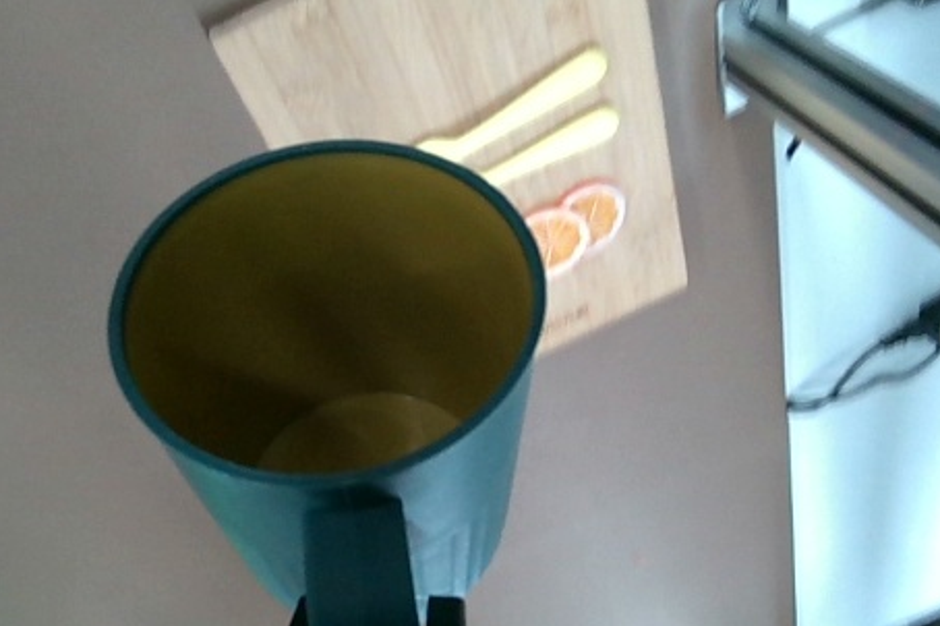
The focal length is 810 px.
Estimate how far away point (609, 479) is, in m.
0.82
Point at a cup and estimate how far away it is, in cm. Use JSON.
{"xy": [328, 314], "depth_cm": 20.6}
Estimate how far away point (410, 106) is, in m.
0.48
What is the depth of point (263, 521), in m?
0.14
